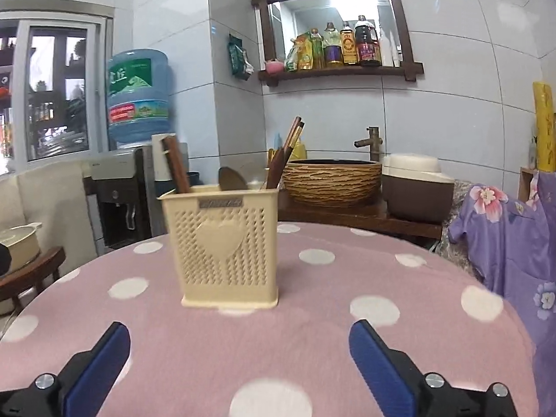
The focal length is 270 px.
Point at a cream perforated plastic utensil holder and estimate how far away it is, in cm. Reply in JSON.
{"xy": [223, 233], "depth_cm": 32.2}
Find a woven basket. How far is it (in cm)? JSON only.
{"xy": [328, 183], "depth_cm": 80.5}
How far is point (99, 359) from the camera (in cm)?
8.2
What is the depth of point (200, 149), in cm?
104.5
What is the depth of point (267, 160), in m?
1.33
